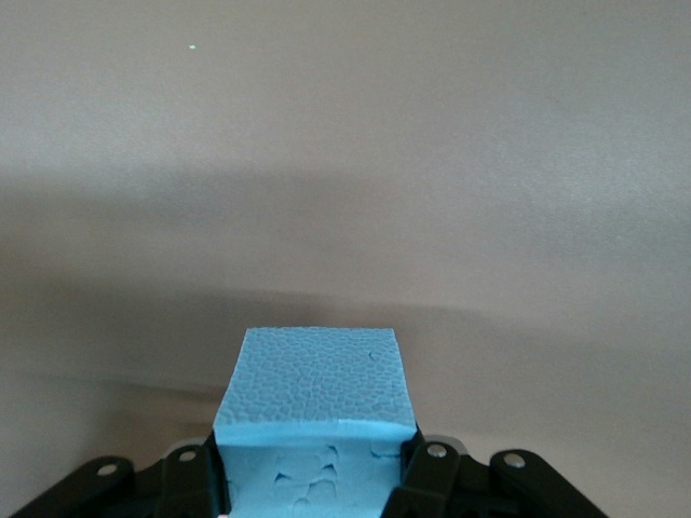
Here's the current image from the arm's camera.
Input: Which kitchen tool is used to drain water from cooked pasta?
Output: A colander
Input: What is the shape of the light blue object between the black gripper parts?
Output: A rectangular block
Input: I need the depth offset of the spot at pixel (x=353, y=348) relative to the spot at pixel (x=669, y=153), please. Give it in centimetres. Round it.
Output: Approximately -5 cm.
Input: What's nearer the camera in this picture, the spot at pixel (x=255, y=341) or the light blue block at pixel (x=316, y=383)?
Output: The light blue block at pixel (x=316, y=383).
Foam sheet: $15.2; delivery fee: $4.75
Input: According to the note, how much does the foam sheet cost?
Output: The foam sheet costs $15.2.
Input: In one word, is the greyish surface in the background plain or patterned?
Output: Plain
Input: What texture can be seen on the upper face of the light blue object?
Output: It has a fine, pebbly texture like a network of small cells.
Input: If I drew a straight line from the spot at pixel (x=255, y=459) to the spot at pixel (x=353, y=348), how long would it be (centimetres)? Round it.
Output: Approximately 5 cm.
